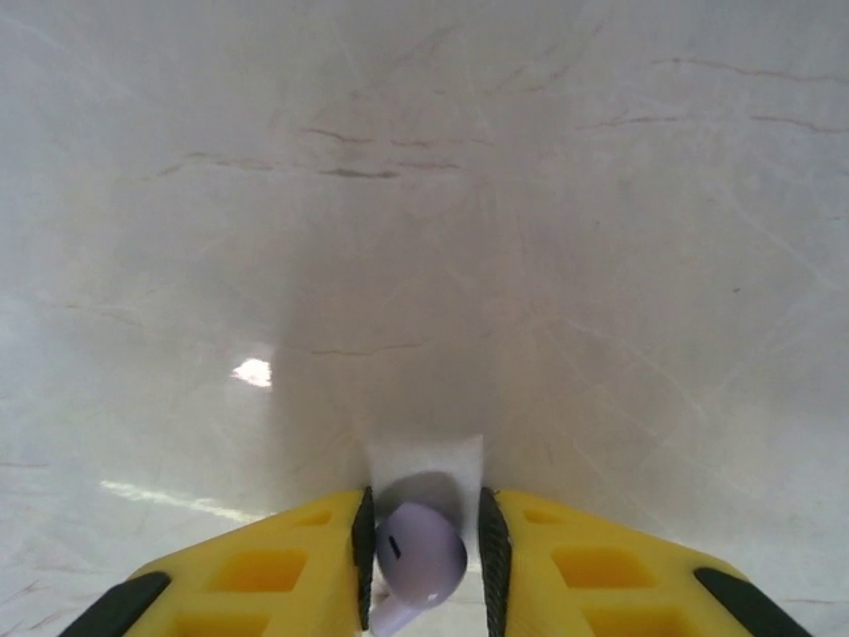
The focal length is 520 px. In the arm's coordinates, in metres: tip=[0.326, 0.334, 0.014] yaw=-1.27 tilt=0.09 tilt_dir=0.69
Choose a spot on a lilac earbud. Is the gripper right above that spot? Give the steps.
Lilac earbud: at (422, 558)
Where the gripper would land: (426, 516)
Offset right in the image ≈ -0.001 m
Offset up in the image ≈ -0.001 m
Image right, in the arm's axes = (cos(yaw), sin(yaw)) = (cos(-1.27), sin(-1.27)) = (0.296, -0.955)
Image up, in the arm's axes = (-sin(yaw), cos(yaw)) = (0.955, 0.296)
Move = offset right × image right + offset up × image up = -0.001 × (0.296, -0.955) + (-0.001) × (0.955, 0.296) = (-0.001, 0.001) m
Target = tip + move = (0.326, 0.334) + (-0.001, 0.001) = (0.325, 0.335) m
Length of the move = √((-0.001)² + 0.001²) = 0.001 m
Lined up (within 0.02 m)? 0.001 < 0.02, so yes
